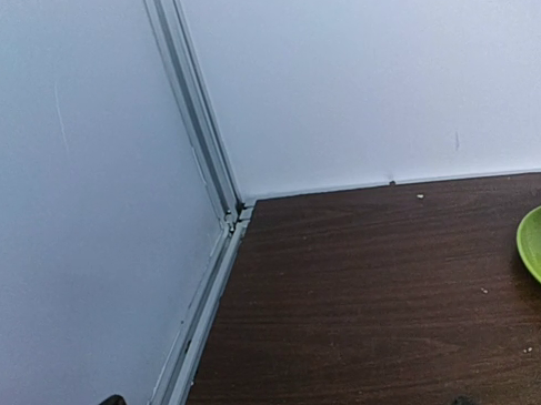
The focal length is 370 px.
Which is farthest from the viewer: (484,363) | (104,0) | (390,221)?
(390,221)

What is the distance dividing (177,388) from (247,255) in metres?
0.164

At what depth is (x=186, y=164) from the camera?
0.440 metres

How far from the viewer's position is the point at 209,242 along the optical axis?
0.464 meters

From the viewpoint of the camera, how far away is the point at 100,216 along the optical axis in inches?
11.01

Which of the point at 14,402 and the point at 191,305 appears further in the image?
the point at 191,305

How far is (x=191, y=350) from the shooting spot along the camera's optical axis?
292 mm

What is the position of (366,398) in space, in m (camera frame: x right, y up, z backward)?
(0.063, -0.129, -0.217)

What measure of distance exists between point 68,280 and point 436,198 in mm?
373

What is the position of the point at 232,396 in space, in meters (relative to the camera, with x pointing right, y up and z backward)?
(-0.028, -0.139, -0.243)

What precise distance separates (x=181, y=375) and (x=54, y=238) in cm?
14.4

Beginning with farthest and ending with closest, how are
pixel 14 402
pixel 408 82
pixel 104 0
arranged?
1. pixel 408 82
2. pixel 104 0
3. pixel 14 402

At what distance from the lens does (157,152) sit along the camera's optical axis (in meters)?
0.381

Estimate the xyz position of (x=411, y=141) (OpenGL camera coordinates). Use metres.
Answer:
(0.177, 0.079, -0.446)

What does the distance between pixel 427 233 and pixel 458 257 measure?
0.158 feet

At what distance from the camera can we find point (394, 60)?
40.3cm

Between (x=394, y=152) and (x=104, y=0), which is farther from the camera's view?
(x=394, y=152)

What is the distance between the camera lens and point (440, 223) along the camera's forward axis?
35.6cm

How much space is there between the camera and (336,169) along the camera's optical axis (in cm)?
48.6

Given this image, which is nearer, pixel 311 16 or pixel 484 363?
pixel 484 363

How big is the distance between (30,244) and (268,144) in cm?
33.5

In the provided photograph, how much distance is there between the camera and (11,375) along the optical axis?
0.166 meters

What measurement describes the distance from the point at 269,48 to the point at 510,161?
344mm
